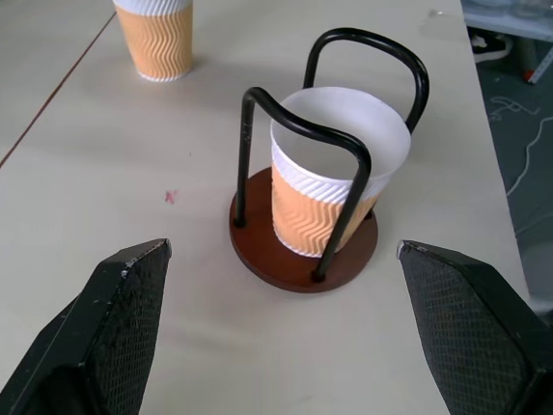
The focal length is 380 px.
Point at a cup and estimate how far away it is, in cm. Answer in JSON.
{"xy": [154, 17], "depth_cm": 28.6}
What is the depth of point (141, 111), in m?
0.326
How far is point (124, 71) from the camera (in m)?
0.352
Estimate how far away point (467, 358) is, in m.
0.072
